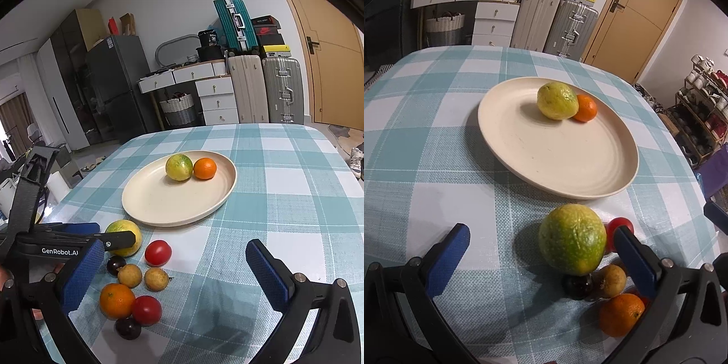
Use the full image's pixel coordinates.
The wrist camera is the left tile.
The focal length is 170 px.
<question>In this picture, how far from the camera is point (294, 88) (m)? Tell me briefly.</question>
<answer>Estimated at 1.061 m.</answer>
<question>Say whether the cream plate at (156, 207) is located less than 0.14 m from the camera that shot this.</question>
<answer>no</answer>
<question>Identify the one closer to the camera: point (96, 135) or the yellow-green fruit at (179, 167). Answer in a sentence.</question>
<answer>The yellow-green fruit at (179, 167) is the nearer one.</answer>
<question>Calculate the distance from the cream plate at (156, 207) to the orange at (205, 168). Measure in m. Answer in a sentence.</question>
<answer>I get 0.103 m.</answer>
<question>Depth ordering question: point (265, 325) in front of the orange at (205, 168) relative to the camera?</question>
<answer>yes</answer>
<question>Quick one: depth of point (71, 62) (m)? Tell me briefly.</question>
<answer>Roughly 1.659 m.</answer>
